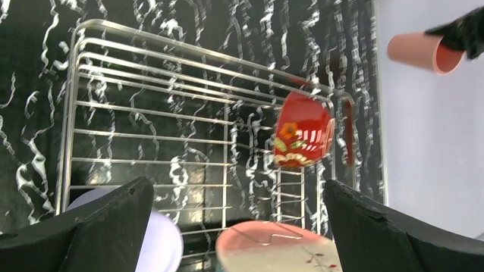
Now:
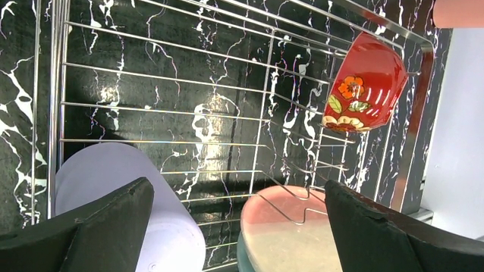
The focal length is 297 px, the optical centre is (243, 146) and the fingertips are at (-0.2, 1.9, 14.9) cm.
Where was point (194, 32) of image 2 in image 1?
[166, 103]
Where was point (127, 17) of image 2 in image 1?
[116, 96]
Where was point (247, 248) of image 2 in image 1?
[225, 269]
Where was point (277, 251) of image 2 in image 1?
[251, 269]
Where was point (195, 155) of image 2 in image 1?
[174, 199]
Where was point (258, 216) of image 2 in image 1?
[232, 243]
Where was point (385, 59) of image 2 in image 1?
[313, 108]
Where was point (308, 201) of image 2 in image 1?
[276, 230]
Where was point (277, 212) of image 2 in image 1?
[248, 240]
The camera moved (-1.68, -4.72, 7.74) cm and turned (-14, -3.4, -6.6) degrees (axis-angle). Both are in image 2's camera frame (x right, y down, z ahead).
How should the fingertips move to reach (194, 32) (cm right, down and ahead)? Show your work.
Match in image 1: (166, 103)
Lens distortion: small
Without the rotation = (166, 103) rotated by (14, 3.4, 6.6) degrees = (190, 18)
Disparity in y = 18 - 32 = -14 px
Pixels from centre = 18 - 146 = -128 px
Depth = (focal length × move down - pixels from centre × move ahead) / disparity = (297 × (-4.72) - (-128) × 7.74) / (-14) = (-1401.84 - (-990.72)) / (-14) = -411.12 / (-14) = 29.4 cm
Right of the camera = (x - centre x) × depth / focal length = (194 - 243) × 29.4 / 297 = -4.9 cm
Down from the camera = (y - centre y) × depth / focal length = (32 - 146) × 29.4 / 297 = -11.3 cm
Offset = (right, down, depth) - fingertips = (-4.9, -11.3, 29.4) - (-0.2, 1.9, 14.9) = (-4.7, -13.2, 14.5) cm
Between the fingers? no
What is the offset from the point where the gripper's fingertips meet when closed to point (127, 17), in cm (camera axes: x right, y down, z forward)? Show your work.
Match in image 1: (116, 96)
Lens distortion: small, but the parallax is too slight for a reliable depth
Depth ≈ 26.1 cm
Right of the camera = (x - centre x) × depth / focal length = (127 - 243) × 26.1 / 297 = -10.2 cm
Down from the camera = (y - centre y) × depth / focal length = (17 - 146) × 26.1 / 297 = -11.3 cm
Offset = (right, down, depth) - fingertips = (-10.2, -11.3, 26.1) - (-0.2, 1.9, 14.9) = (-10.0, -13.2, 11.2) cm
Between the fingers? no
